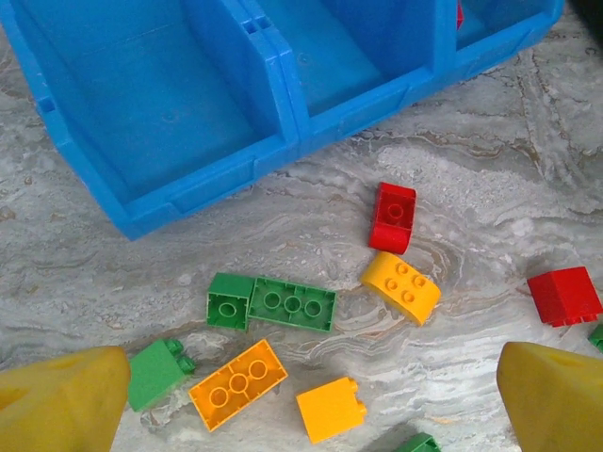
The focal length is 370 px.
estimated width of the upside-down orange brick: 0.032 metres
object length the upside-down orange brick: 0.064 metres
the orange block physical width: 0.039 metres
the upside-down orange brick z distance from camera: 0.263 metres
